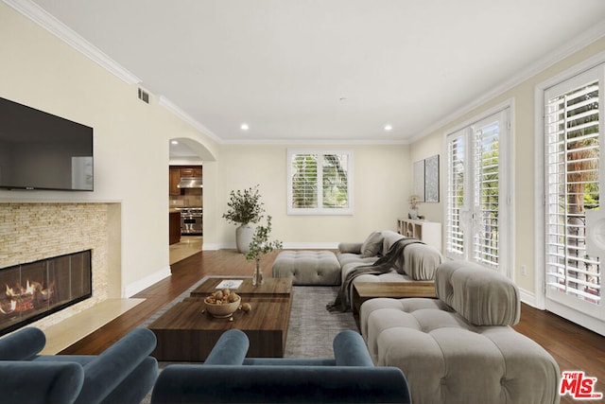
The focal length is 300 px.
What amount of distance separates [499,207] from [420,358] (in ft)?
10.6

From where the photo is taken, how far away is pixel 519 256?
3.62 m

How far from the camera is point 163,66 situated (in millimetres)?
3408

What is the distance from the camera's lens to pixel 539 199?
129 inches

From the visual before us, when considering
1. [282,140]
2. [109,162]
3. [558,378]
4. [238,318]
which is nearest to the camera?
[558,378]

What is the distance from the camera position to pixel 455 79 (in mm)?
3795

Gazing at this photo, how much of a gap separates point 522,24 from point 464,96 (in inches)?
73.9

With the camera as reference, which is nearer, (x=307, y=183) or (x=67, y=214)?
(x=67, y=214)

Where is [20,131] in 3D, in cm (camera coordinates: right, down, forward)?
(-214, -53, 231)

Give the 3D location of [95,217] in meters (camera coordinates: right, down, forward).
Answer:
(-2.36, 0.17, 3.46)

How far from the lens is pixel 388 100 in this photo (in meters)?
4.56

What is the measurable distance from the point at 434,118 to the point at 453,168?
1.04 meters

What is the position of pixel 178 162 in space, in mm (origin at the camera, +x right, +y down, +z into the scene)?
(-4107, -1312, 10062)

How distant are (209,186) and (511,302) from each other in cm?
660

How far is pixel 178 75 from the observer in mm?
3633

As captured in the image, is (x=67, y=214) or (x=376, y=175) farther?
(x=376, y=175)

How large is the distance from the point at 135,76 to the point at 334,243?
5.31 meters

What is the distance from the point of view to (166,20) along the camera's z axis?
2527 millimetres

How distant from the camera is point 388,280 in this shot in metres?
3.13

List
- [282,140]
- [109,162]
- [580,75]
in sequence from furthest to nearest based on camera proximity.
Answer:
[282,140] > [109,162] > [580,75]

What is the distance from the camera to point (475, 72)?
3.57 metres

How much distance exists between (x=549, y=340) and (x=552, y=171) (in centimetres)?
167

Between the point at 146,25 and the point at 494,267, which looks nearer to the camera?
the point at 146,25
